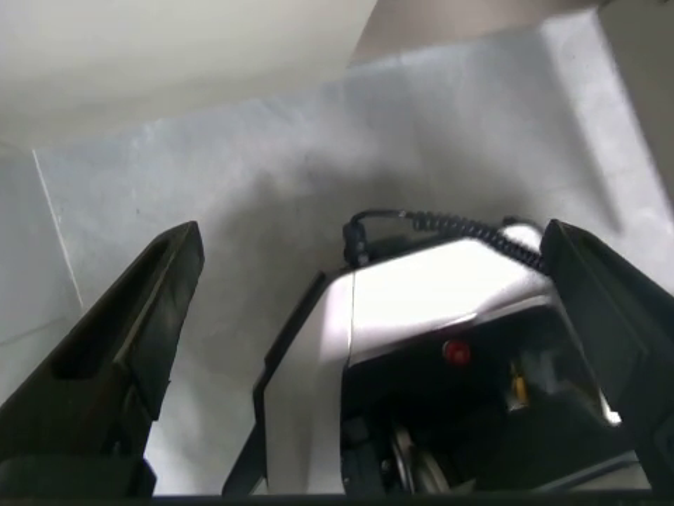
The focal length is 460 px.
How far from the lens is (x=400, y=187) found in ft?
2.38

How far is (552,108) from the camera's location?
75.4cm

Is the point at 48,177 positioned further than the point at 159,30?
Yes

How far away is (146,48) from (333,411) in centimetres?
37.4

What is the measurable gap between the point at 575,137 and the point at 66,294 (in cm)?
82.9

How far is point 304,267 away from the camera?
0.71 m

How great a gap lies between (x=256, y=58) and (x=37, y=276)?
1.341ft

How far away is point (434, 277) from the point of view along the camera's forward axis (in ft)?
1.60

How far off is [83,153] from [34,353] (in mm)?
279

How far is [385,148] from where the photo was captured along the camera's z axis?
2.346ft

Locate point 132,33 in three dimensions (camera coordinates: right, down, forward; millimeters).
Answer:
(-139, -148, 309)

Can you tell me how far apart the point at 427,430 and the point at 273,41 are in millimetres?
435

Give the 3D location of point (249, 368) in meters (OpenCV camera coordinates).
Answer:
(-0.139, 0.180, 0.708)

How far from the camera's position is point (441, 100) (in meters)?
0.72

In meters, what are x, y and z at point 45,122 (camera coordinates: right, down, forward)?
(-0.270, -0.120, 0.421)

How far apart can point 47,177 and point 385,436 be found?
572 millimetres

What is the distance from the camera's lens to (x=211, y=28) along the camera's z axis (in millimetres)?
336

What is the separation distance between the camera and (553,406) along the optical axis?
461mm

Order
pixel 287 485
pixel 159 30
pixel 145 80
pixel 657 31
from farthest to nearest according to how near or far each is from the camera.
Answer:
pixel 657 31
pixel 287 485
pixel 145 80
pixel 159 30

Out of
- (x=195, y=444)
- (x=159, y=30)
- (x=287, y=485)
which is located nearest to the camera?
(x=159, y=30)

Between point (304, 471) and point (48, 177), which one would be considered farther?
point (48, 177)

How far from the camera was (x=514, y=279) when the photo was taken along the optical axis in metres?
0.50
